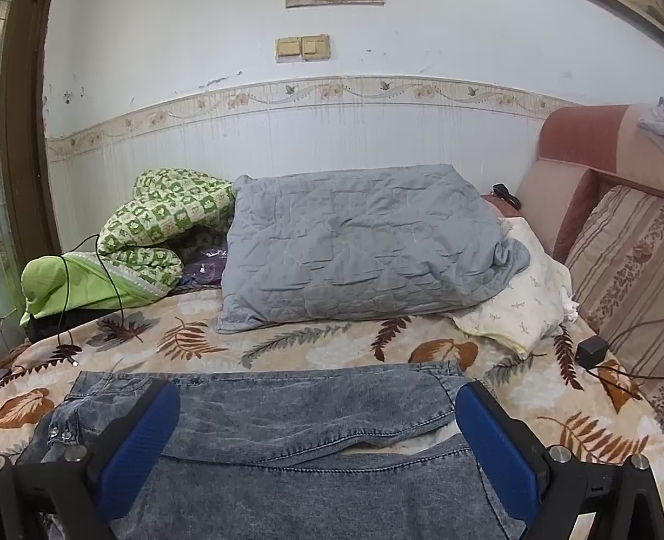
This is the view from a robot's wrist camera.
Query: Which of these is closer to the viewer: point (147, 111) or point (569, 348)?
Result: point (569, 348)
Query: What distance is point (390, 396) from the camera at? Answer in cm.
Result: 42.0
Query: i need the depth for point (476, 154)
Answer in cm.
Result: 101.1
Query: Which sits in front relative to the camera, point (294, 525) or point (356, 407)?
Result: point (294, 525)
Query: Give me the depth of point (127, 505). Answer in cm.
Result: 5.8
